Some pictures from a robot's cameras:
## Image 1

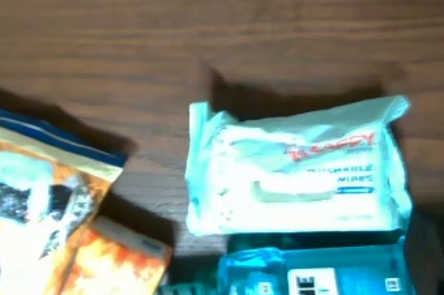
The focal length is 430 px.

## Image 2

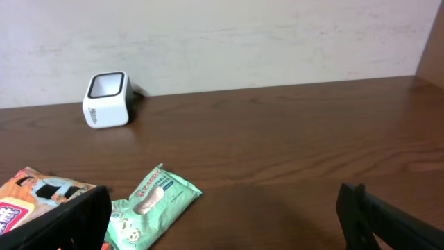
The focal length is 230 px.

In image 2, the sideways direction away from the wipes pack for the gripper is right.
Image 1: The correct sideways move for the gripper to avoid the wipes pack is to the left.
